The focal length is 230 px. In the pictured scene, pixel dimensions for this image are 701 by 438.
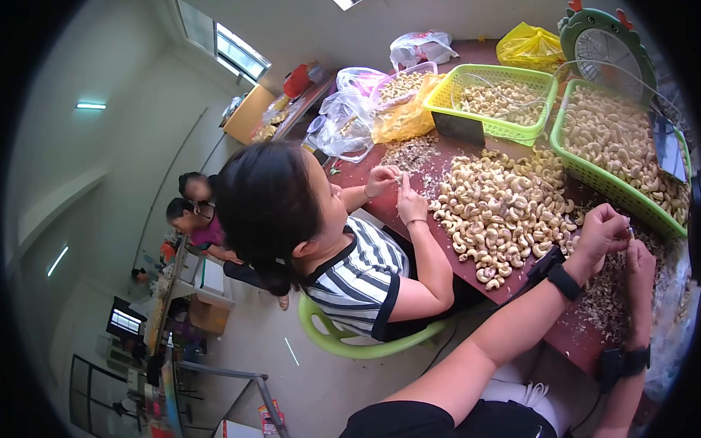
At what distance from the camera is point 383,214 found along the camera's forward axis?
22.45 inches

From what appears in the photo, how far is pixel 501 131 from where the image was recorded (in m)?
0.409

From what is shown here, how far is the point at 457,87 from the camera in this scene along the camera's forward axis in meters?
0.559

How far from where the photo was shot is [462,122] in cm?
54.9

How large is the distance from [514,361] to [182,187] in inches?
68.12

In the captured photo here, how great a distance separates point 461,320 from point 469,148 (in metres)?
0.400

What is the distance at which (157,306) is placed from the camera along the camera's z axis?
1.985 meters

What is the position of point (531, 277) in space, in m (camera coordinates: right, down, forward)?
(0.278, 0.087, 0.264)

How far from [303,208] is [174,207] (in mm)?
1520

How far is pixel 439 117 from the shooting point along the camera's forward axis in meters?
0.551

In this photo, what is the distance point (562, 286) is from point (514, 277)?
0.109 metres

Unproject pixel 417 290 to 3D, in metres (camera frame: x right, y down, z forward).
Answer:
(0.119, 0.126, 0.381)

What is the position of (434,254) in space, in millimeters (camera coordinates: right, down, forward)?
(151, 63, 393)

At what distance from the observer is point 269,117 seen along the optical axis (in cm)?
193.6

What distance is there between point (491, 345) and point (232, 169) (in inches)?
16.68

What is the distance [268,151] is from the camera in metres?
0.279

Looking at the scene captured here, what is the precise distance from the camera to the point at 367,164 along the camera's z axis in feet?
2.354

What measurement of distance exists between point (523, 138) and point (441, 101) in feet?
0.896
